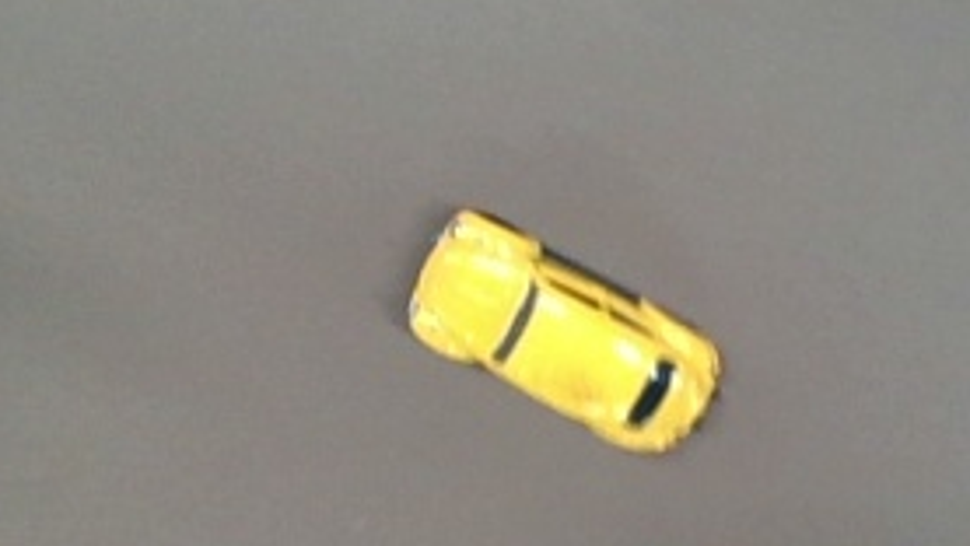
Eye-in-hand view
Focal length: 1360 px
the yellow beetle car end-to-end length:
10.5 centimetres.
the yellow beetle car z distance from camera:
44.3 centimetres.
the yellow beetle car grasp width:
4.5 centimetres.
